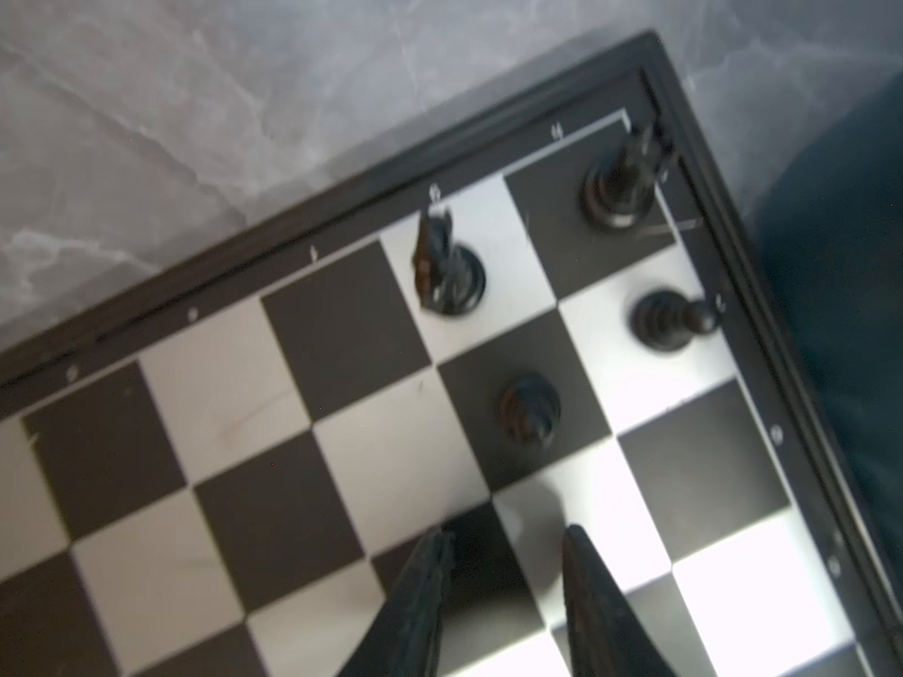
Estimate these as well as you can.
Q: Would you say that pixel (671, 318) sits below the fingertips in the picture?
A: no
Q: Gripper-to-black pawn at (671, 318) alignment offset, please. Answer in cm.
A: right 3.8 / up 5.2
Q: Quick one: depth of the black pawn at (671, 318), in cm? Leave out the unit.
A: 8.6
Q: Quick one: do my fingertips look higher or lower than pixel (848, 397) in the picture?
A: lower
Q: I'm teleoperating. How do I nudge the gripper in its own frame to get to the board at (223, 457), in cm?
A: left 7.4 / up 1.5 / forward 1.6
